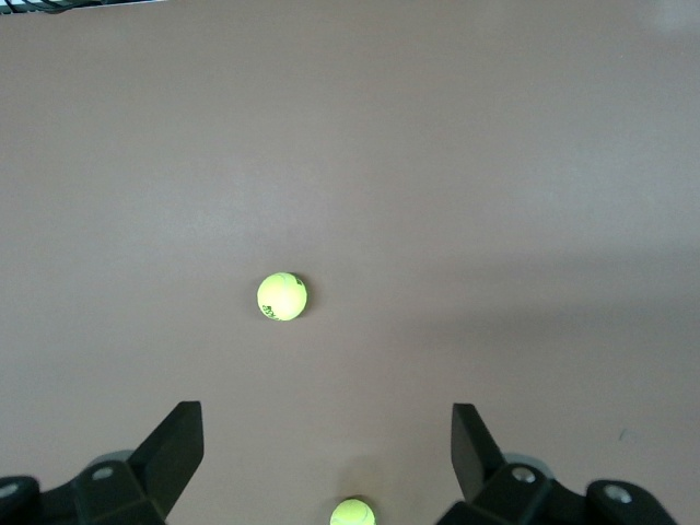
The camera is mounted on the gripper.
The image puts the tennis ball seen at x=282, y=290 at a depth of 22.8 inches.
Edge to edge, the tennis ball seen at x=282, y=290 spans 2.7 inches.
